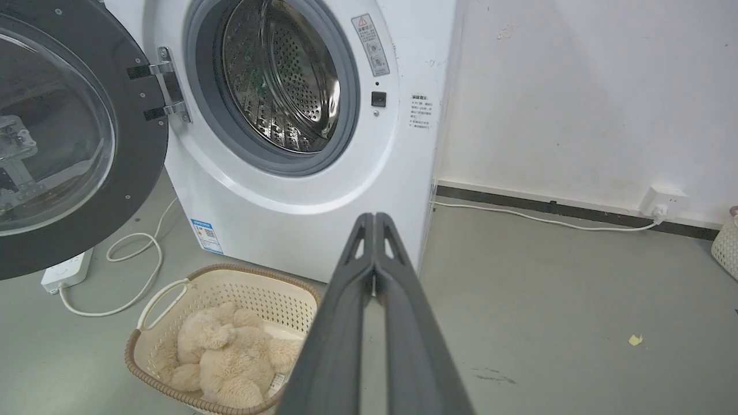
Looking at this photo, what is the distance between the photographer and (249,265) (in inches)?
30.69

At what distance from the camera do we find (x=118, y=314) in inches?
26.11

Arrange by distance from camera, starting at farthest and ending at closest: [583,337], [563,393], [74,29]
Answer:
[583,337] → [563,393] → [74,29]

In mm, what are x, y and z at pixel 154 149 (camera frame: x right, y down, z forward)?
(-408, -106, 535)

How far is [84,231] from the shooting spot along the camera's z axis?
1.546 ft

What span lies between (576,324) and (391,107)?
65.2cm

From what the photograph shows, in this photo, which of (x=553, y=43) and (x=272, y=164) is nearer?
(x=272, y=164)

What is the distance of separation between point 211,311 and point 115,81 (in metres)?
0.440

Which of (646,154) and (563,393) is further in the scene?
(646,154)

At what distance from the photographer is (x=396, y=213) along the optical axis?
51.4cm

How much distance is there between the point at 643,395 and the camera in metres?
0.509

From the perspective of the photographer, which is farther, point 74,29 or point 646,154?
point 646,154

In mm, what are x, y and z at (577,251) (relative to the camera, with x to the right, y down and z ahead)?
(630, 139, 835)

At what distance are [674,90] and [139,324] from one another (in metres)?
1.314

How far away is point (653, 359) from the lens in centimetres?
56.4

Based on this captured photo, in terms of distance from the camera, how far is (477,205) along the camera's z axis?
103.0 centimetres

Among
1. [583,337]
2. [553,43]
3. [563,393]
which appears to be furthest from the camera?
[553,43]

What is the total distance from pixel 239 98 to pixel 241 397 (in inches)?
21.70

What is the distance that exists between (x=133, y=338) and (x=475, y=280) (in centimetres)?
74.2

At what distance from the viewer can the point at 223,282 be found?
60.4 centimetres

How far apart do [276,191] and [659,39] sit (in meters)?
0.990

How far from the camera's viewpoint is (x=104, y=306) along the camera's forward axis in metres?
0.681

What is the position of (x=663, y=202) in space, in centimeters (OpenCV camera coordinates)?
(89.5, -0.6, 81.6)
